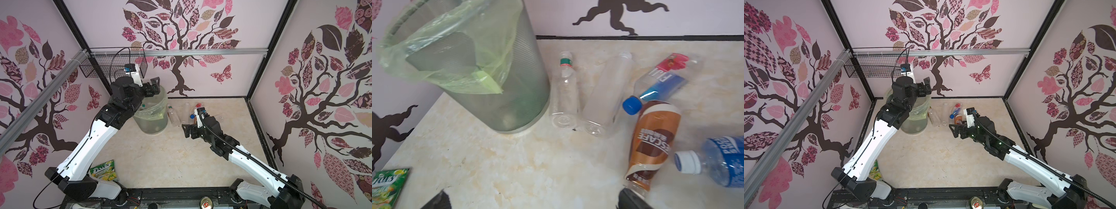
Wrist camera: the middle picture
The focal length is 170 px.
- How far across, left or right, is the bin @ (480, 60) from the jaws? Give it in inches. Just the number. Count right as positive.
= -2.9
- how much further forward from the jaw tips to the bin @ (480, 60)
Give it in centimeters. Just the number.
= 18.6
